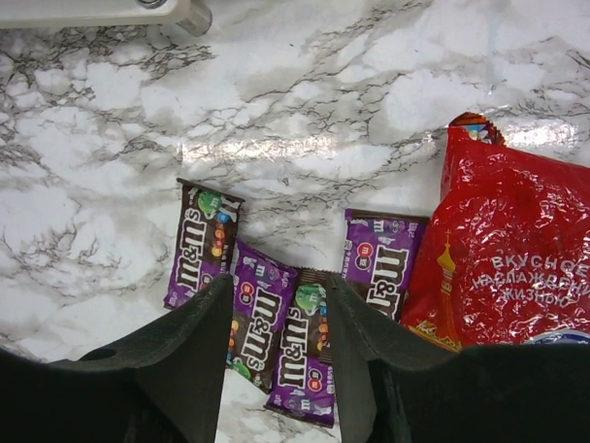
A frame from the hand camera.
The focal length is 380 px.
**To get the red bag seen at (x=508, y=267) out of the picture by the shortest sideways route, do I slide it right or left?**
right

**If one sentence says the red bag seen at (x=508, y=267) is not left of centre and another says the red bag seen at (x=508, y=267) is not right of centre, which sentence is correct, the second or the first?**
the first

